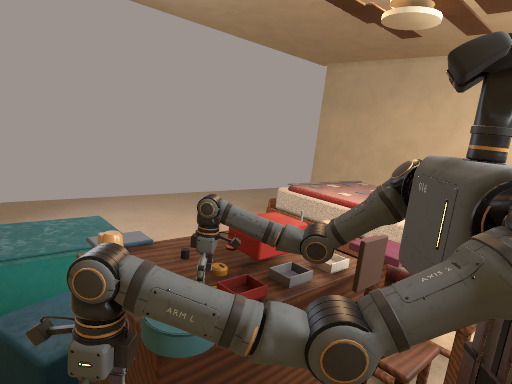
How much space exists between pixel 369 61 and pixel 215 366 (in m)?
6.835

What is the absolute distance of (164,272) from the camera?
0.450 m

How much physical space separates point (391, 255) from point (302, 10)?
3818mm

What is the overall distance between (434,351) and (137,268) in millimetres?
1615

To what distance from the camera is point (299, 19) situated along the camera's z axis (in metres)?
4.656

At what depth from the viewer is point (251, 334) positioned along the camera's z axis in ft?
1.394

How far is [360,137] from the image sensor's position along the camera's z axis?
684.2 centimetres

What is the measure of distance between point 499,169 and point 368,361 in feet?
1.109

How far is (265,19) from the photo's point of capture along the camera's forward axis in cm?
482.5

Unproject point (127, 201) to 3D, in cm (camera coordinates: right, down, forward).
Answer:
(-200.4, 14.8, 535.1)

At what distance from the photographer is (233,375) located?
0.990m

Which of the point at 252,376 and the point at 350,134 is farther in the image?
the point at 350,134

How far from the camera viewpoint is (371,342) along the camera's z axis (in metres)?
0.409

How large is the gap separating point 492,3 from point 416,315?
296.0 cm

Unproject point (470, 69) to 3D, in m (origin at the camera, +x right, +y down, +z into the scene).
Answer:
(0.328, -0.187, 0.524)

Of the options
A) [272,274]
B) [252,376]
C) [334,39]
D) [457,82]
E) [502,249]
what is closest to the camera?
[502,249]

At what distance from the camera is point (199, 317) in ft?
1.413

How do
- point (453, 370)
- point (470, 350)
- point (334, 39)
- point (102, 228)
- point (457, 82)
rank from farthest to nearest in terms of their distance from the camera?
point (334, 39) → point (102, 228) → point (453, 370) → point (470, 350) → point (457, 82)

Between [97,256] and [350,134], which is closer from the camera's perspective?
[97,256]

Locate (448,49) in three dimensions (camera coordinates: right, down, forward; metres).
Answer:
(2.954, -2.187, 5.264)

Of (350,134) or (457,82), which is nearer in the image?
(457,82)

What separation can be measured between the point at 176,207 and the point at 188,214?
0.408 metres

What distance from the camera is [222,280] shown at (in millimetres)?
1133
